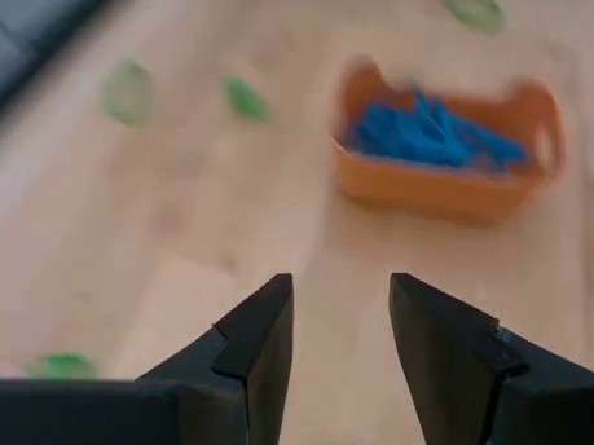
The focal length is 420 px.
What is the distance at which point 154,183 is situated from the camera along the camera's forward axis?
1.104 feet

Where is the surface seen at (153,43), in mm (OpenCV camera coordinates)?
(-146, -182, 429)

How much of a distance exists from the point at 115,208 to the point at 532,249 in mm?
311

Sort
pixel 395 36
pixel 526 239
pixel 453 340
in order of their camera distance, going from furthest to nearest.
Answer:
pixel 395 36 → pixel 526 239 → pixel 453 340

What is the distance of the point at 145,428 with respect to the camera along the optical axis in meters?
0.036

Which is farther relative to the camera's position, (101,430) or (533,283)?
(533,283)

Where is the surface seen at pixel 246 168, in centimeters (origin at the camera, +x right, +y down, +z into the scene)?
(-4.1, -4.3, 34.1)

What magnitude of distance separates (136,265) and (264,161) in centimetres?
12.8

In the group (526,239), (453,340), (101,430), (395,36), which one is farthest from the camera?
(395,36)

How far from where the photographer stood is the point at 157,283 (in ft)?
0.953

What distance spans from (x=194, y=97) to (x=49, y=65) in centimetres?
15.3

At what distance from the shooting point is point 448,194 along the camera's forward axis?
0.927ft

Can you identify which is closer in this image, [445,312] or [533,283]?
[445,312]

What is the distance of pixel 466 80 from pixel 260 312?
1.247ft

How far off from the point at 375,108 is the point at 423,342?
27.6 centimetres

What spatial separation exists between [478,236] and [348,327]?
0.119 m

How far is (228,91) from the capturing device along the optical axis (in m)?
0.389

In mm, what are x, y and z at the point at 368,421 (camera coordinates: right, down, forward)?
(42, 116, 242)

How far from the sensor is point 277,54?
1.361 ft

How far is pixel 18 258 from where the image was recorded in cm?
30.4

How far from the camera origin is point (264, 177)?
1.103 feet

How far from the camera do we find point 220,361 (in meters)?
0.063

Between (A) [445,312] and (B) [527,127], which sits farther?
(B) [527,127]
